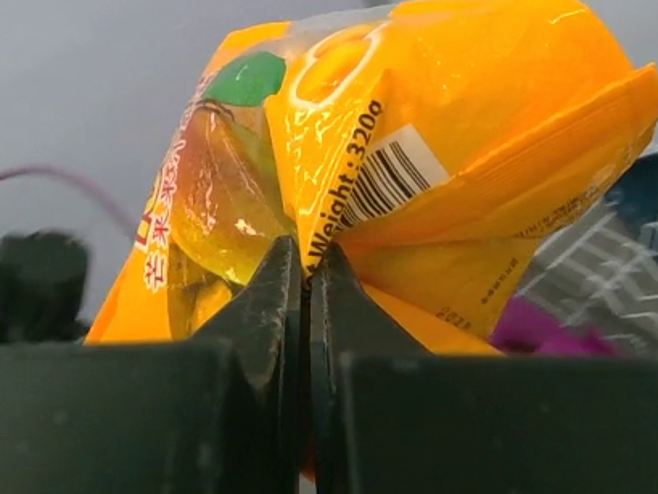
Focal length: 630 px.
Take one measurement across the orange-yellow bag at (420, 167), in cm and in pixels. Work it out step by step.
Real size ≈ 12.0 cm
Edge pixels: (164, 162), (622, 172)
Size in the image = √((622 - 164)² + (172 - 162)²) = 458 px
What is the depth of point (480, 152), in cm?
13.0
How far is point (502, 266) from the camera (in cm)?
14.6
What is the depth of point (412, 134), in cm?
12.7
